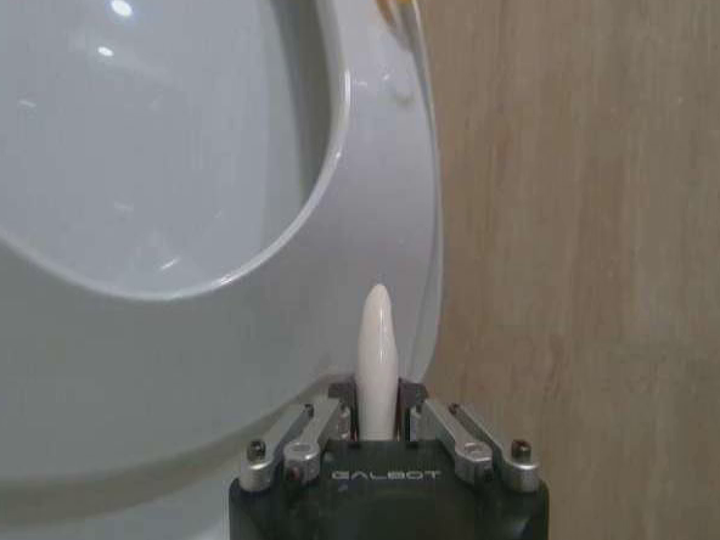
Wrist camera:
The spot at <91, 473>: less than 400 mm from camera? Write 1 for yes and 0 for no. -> 1
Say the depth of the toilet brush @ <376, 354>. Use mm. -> 179
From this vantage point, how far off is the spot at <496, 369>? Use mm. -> 563
